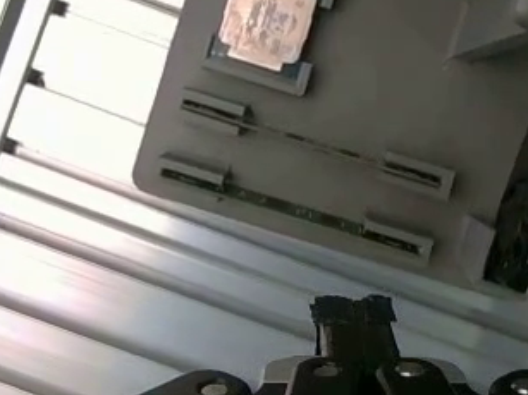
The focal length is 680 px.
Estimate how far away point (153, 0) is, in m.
0.37
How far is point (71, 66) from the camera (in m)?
0.37
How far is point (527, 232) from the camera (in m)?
0.29
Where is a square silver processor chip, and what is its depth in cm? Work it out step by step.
Pixel: (270, 4)
Endpoints: (225, 4), (307, 30)
Size in pixels = √((307 − 225)² + (30 − 4)²) = 86 px
Actual size ≈ 4.4 cm
Depth = focal length × actual size / size in pixels = 680 × 4.4 / 86 = 34.8 cm
